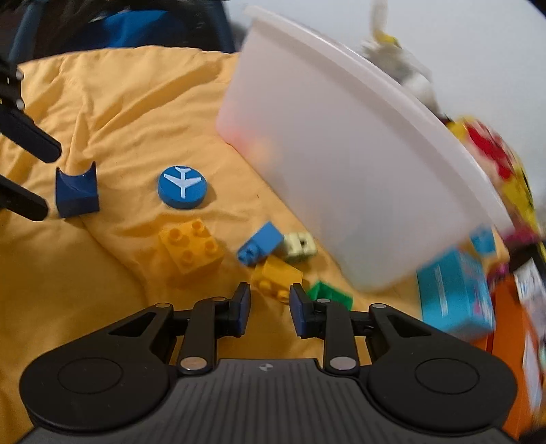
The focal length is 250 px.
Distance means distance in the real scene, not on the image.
Measure the straight-line distance from point [120, 165] to point [450, 246].

Around 10.2 in.

Is it more than 14 in from the camera to the pale brick @ [300, 246]? Answer yes or no.

No.

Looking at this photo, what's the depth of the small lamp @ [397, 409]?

No small lamp in this image.

small yellow brick visible? Answer yes or no.

Yes.

Find a light blue brick and give the pixel.

[261, 243]

depth of point [469, 317]

Around 7.2 in.

